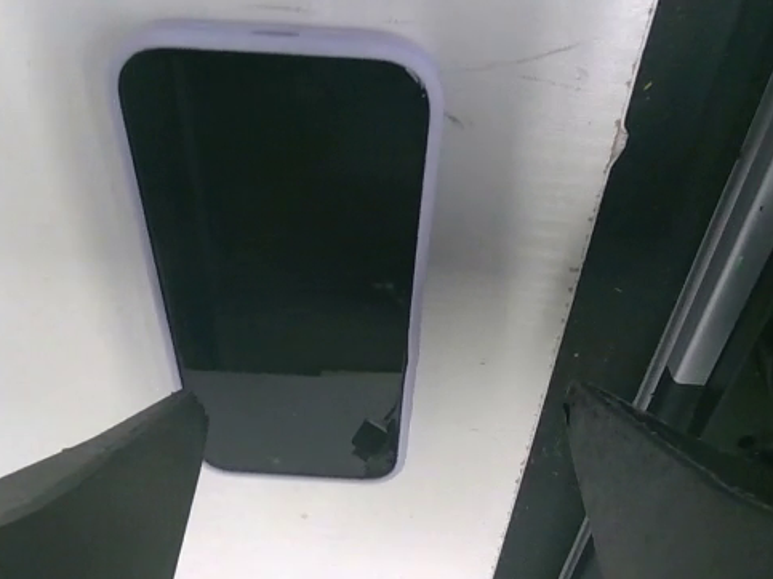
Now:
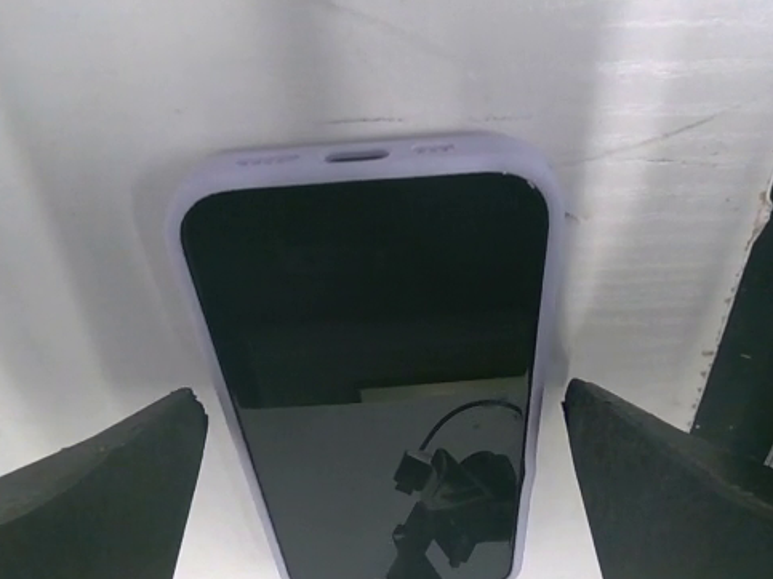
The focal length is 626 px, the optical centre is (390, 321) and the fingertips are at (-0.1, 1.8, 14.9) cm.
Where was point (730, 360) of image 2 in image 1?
[595, 280]
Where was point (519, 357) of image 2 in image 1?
[403, 246]
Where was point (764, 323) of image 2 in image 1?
[624, 248]
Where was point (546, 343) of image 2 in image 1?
[426, 238]
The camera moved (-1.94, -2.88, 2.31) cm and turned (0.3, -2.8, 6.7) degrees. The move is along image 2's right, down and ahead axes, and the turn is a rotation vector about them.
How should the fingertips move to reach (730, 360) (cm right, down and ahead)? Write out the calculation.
Match in image 1: (595, 280)
Lens distortion: small
With the camera's turn undone = (595, 280) rotated by (-0.3, 2.8, -6.7) degrees = (623, 257)
Disparity in x = 623 - 730 = -107 px
Pixels from centre = 623 - 390 = 233 px
Depth = (focal length * move right - pixels from centre * move ahead) / disparity = (626 * (-1.94) - 233 * 2.31) / (-107) = (-1214.44 - 538.23) / (-107) = -1752.67 / (-107) = 16.4 cm
Right of the camera = (x - centre x) * depth / focal length = (730 - 390) * 16.4 / 626 = 8.9 cm
Down from the camera = (y - centre y) * depth / focal length = (360 - 321) * 16.4 / 626 = 1.0 cm
Offset = (right, down, depth) - fingertips = (8.9, 1.0, 16.4) - (-0.1, 1.8, 14.9) = (9.0, -0.8, 1.5) cm
Is that point where the fingertips would close? no
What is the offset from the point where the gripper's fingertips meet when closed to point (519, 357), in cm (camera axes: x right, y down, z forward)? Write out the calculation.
Match in image 1: (403, 246)
Lens distortion: small
With the camera's turn undone = (403, 246) rotated by (-0.3, 2.8, -6.7) degrees = (425, 246)
Disparity in y = 246 - 357 = -111 px
Pixels from centre = 246 - 321 = -75 px
Depth = (focal length * move down - pixels from centre * move ahead) / disparity = (626 * (-2.88) - (-75) * 2.31) / (-111) = (-1802.88 - (-173.25)) / (-111) = -1629.63 / (-111) = 14.7 cm
Right of the camera = (x - centre x) * depth / focal length = (519 - 390) * 14.7 / 626 = 3.0 cm
Down from the camera = (y - centre y) * depth / focal length = (357 - 321) * 14.7 / 626 = 0.8 cm
Offset = (right, down, depth) - fingertips = (3.0, 0.8, 14.7) - (-0.1, 1.8, 14.9) = (3.1, -1.0, -0.2) cm
Is that point where the fingertips would close? maybe
